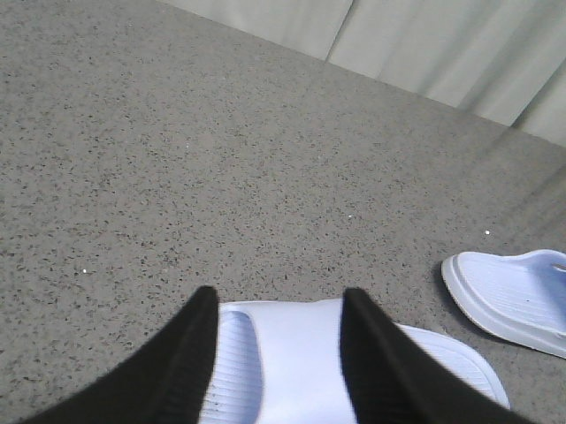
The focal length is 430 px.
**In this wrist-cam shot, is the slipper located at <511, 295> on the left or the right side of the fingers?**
Right, as far as I can tell.

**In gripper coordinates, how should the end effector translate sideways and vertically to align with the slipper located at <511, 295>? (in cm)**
It's 20.1 cm right and 14.4 cm down.

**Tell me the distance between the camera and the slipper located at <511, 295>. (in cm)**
Depth: 38.0 cm.

